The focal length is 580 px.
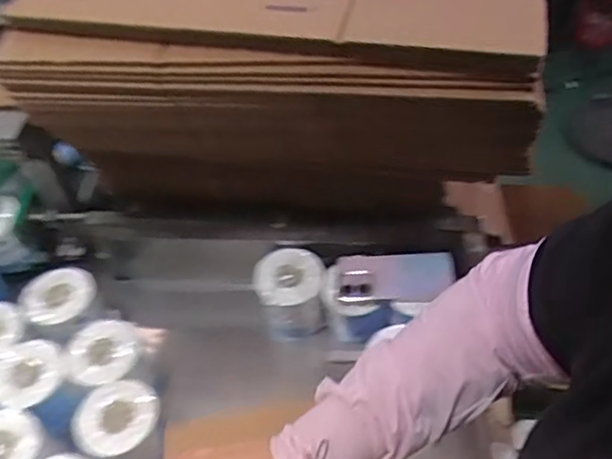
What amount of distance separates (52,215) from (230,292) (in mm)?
334

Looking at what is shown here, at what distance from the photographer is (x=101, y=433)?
0.741 m

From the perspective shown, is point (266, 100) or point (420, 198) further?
point (420, 198)

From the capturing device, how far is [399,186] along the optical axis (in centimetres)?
83.3

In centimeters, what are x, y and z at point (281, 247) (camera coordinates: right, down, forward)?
(-4.0, 2.9, 94.4)

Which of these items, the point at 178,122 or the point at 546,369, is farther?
the point at 178,122

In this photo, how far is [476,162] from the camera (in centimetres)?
73.9

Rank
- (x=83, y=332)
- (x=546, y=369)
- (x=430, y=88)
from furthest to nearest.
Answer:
(x=83, y=332) → (x=430, y=88) → (x=546, y=369)

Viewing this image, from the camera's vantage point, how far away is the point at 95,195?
1.082m

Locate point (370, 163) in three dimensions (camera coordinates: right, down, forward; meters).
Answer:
(0.086, -0.089, 0.775)

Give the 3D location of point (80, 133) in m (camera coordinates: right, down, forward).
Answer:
(-0.295, -0.126, 0.762)

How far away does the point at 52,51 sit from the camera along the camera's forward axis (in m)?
0.687

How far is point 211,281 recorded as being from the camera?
1.032 m

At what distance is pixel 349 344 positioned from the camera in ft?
3.200

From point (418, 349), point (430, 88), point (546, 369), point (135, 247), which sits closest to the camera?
point (546, 369)

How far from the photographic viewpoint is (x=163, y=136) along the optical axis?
769 millimetres

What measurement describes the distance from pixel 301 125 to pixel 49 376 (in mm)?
489

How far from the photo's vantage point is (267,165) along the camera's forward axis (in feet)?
2.844

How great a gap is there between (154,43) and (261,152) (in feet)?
0.697

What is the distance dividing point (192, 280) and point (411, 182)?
43.3 cm

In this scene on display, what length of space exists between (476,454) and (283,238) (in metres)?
0.418

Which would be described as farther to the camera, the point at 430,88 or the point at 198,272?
the point at 198,272

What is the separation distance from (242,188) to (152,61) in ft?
1.093
